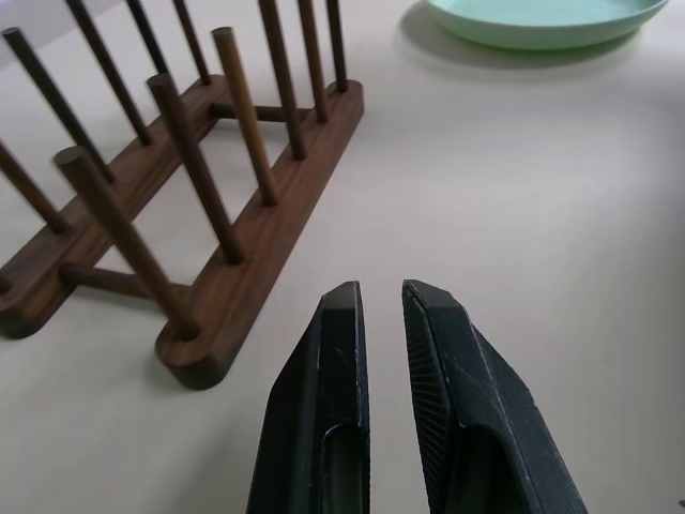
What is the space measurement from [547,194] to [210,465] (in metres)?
0.189

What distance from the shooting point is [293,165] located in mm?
218

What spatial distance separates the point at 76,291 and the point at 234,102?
121 millimetres

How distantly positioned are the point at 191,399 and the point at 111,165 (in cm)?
15.2

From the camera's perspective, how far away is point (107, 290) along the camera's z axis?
190 millimetres

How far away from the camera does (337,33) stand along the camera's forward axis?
0.795ft

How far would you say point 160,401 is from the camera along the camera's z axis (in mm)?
156

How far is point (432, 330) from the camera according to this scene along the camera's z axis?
74 mm

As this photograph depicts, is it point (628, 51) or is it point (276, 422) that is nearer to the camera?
point (276, 422)

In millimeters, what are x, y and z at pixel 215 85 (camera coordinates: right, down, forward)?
(-89, -122, 293)

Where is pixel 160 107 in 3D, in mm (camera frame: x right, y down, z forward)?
(-55, -45, 125)

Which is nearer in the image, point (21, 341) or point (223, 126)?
point (21, 341)

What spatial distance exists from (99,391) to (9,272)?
75mm

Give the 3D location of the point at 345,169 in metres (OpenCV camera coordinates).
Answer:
(0.001, -0.050, 0.239)

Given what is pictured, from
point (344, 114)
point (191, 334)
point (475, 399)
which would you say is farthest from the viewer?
point (344, 114)

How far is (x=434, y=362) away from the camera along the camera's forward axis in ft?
0.226

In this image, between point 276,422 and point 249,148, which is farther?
point 249,148

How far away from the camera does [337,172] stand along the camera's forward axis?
9.39 inches

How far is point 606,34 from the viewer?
29.4 cm

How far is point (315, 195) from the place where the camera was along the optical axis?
0.718ft

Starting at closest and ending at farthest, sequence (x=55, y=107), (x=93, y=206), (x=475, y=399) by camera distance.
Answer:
(x=475, y=399) < (x=93, y=206) < (x=55, y=107)

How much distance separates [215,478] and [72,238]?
135 mm

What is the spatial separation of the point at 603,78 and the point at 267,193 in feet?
0.791
